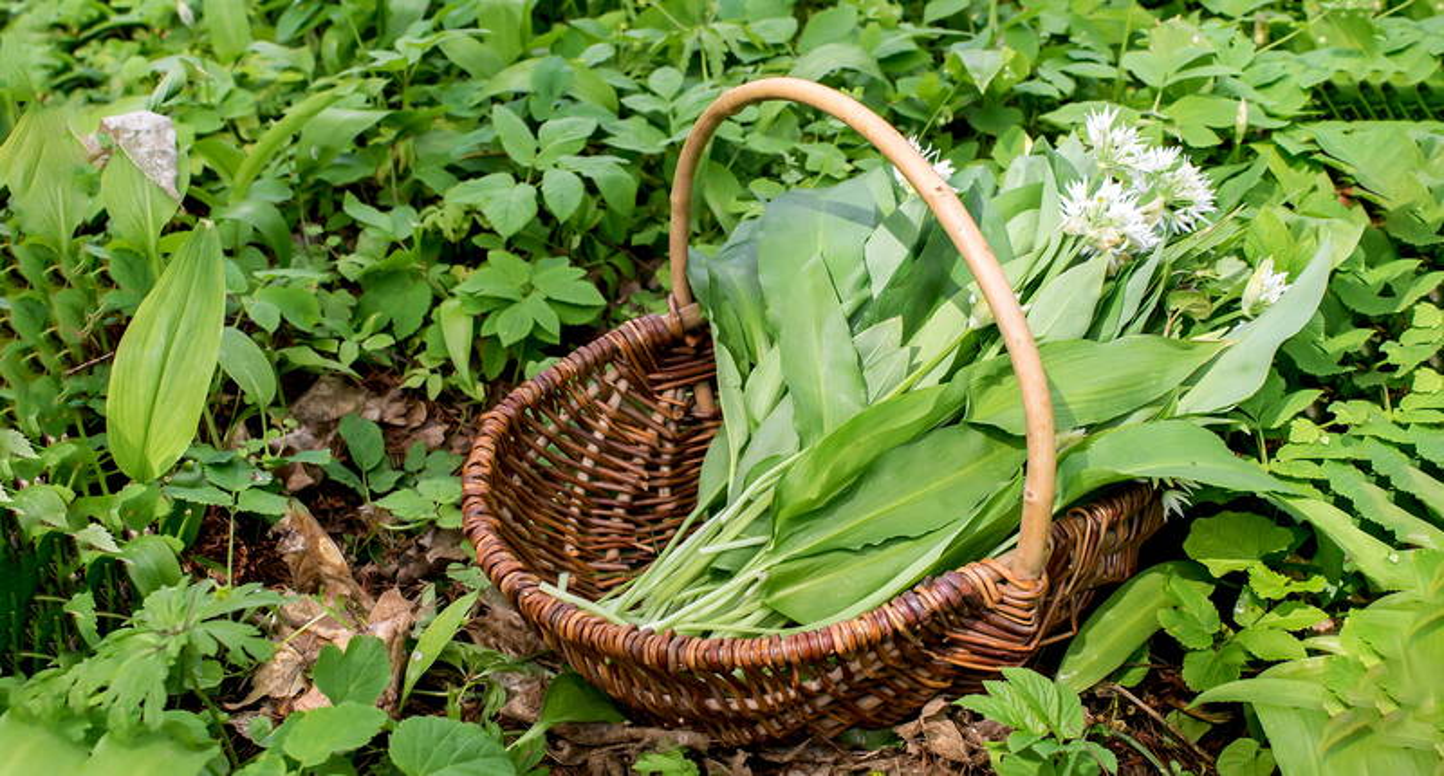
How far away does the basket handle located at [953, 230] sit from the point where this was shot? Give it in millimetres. About 638 mm from the camera.
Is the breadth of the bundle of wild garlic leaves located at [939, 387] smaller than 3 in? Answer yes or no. no
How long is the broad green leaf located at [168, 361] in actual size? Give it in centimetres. About 11.3 cm.
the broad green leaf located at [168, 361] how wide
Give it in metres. Maybe 0.042 m.
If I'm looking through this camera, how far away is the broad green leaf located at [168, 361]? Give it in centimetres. The camera is 73.5 cm from the broad green leaf located at [168, 361].
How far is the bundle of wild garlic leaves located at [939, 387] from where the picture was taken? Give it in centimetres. It's roughly 68.5 cm from the lens.
